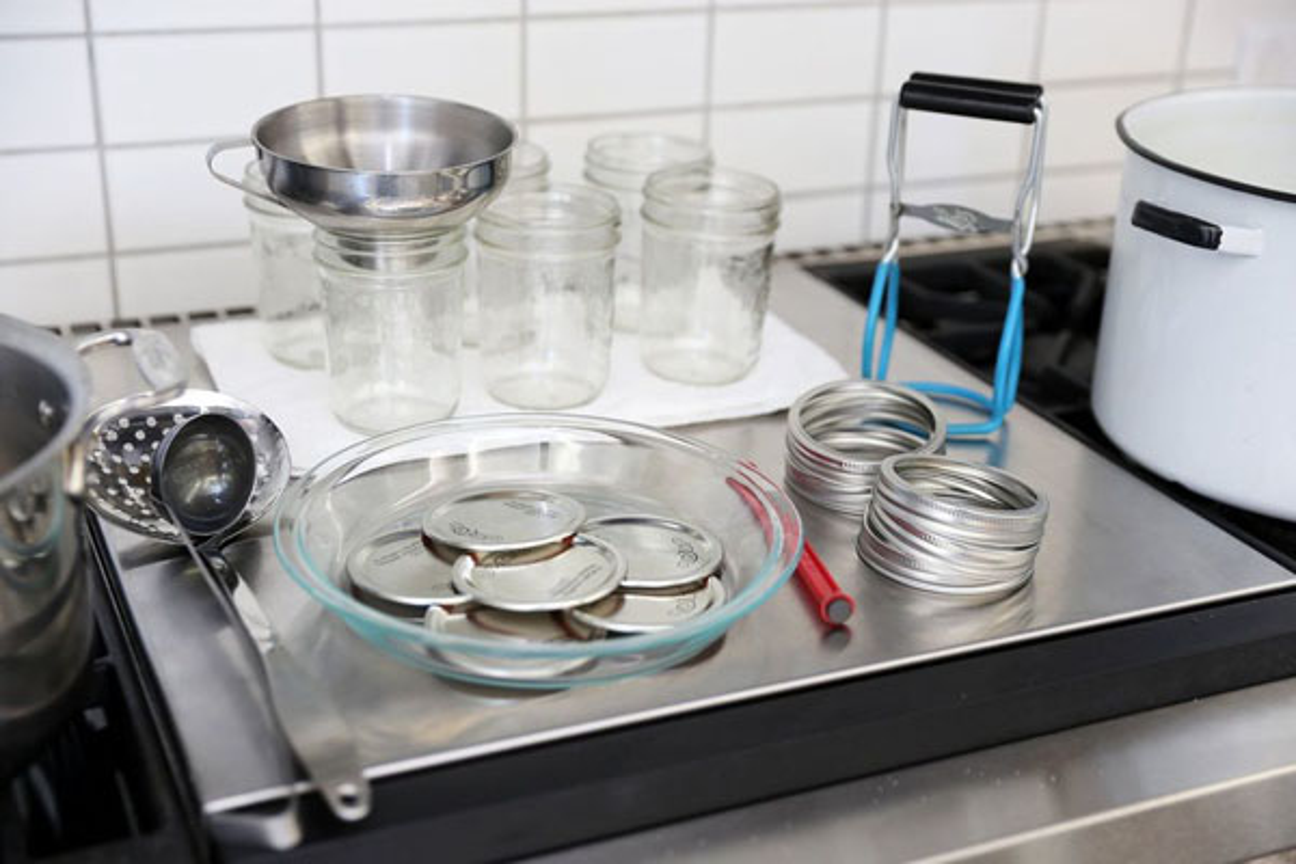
Q1. Tell me how far into the scene the glass mason jar at column 547, row 294 sits, measured from the camera. Use meters.
A1. 1.26 meters

Q2. Looking at this photo, what's the depth of the stainless steel canning funnel at column 379, row 163, in meters?
A2. 1.23 meters

Q3. how far the stainless steel canning funnel at column 379, row 163 from the jar lifter tongs at column 964, row 223
Use meters.
A3. 0.32 meters

